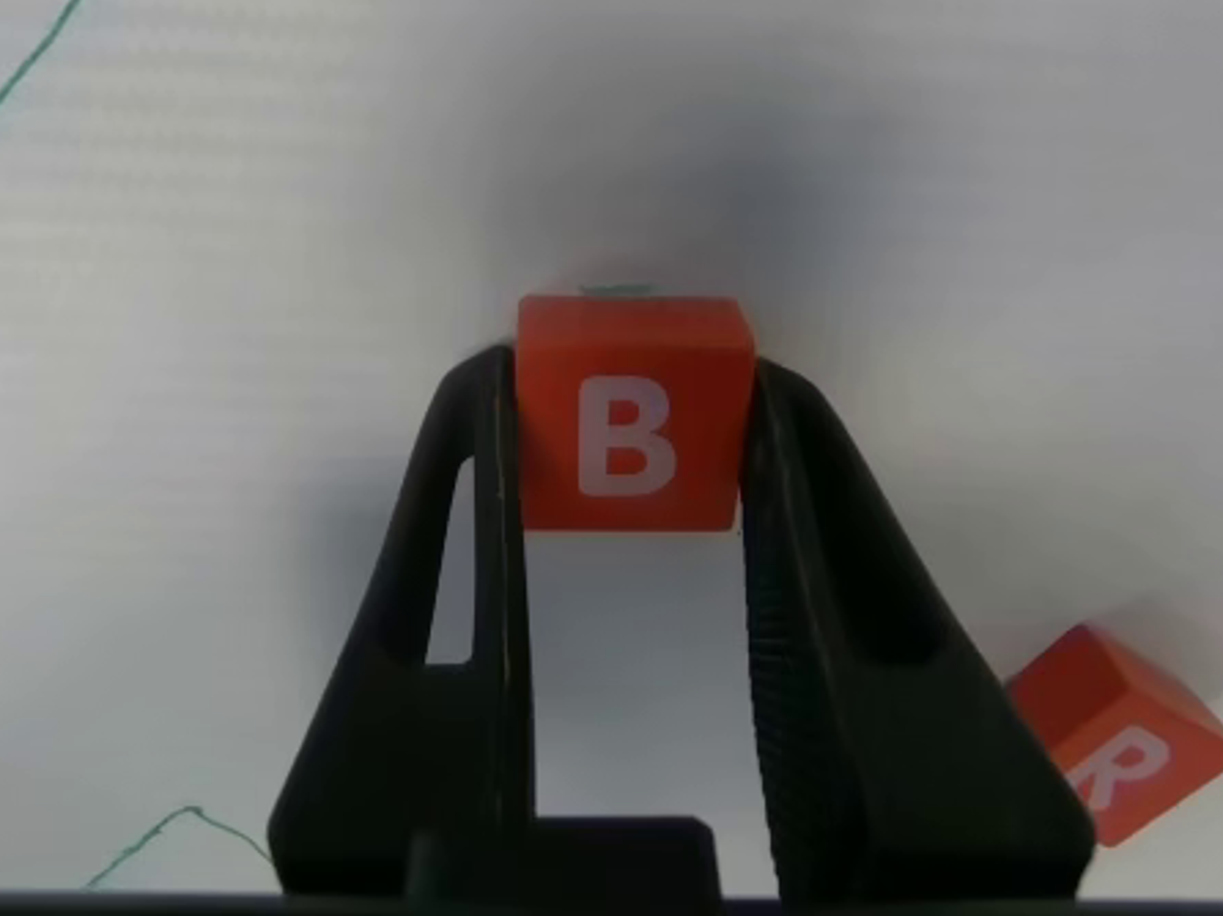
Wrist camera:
What's the actual width across the block at 632,366? Roughly is fine. Spell it out.
twenty-nine millimetres

how far away is the block at 632,366 from the camera in this shot
Roughly is fine. Spell it out.
one hundred ten millimetres

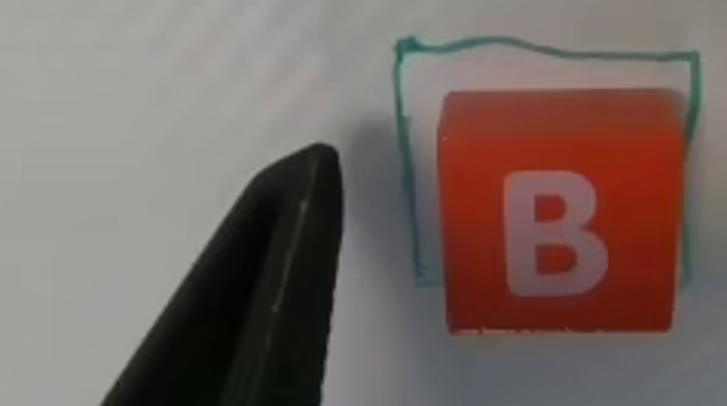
how far away is the block from the camera in this shot
Roughly is fine. Spell it out.
one hundred twenty millimetres

